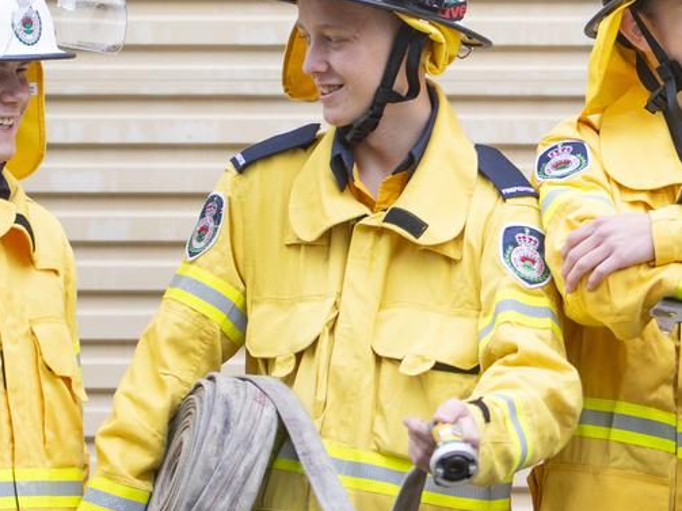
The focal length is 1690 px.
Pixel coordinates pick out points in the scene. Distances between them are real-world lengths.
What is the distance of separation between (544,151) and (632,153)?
21cm

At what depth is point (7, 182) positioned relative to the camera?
13.6 ft

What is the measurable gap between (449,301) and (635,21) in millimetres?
794

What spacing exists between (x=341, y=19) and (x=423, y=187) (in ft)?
1.40

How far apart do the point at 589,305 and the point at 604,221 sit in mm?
180

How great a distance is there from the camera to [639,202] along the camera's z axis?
12.4 feet

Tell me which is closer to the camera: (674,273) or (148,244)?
(674,273)

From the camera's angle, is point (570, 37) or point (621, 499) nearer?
point (621, 499)

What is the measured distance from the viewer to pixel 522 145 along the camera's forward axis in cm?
580

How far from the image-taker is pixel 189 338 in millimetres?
3957

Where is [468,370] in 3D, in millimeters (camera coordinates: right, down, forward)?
(282, 255, 3739)

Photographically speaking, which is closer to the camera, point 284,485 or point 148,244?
point 284,485

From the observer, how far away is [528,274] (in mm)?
3709

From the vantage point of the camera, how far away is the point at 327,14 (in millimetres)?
3858

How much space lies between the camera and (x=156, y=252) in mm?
5955

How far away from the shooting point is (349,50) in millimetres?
3833

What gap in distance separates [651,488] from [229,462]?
3.03 ft

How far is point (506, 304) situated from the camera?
3.66 metres

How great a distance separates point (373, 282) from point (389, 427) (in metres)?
0.33

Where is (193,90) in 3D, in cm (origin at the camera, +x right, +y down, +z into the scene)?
(-51, -57, 589)

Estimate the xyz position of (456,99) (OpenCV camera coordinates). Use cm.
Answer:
(40, -54, 585)
